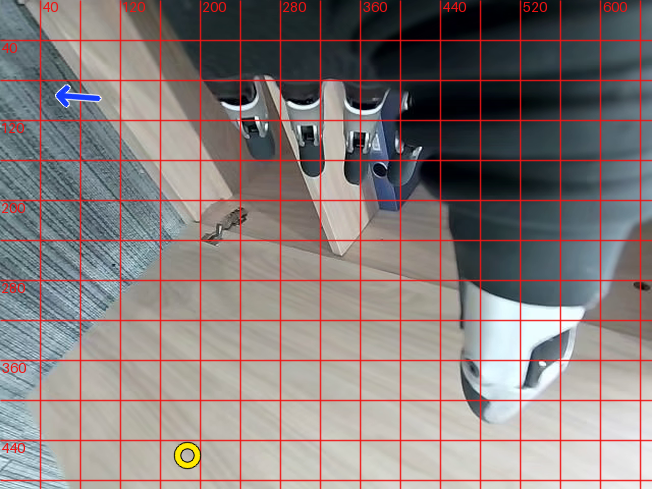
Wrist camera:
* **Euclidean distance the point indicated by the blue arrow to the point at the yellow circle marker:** 0.571 m.
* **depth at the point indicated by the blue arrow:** 0.500 m.
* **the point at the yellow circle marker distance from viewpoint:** 0.382 m.
